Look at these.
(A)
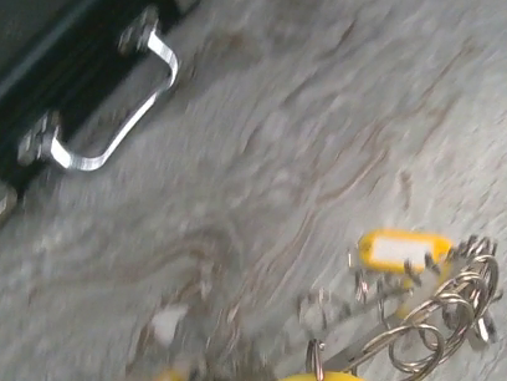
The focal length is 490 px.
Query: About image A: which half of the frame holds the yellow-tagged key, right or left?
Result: Right
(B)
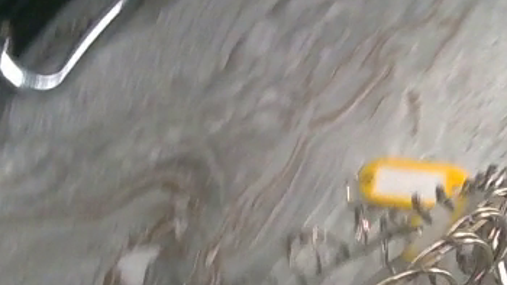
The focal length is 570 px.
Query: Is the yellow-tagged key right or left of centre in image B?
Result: Right
